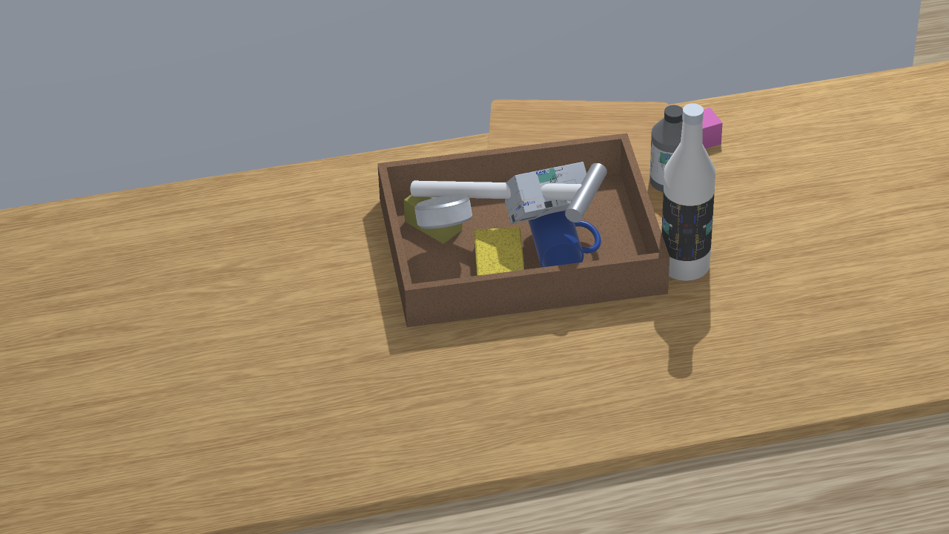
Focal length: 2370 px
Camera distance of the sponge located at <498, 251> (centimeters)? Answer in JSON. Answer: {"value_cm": 362}
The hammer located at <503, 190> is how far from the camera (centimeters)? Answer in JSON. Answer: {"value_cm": 361}
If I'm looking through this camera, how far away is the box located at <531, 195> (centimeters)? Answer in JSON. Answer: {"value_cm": 358}
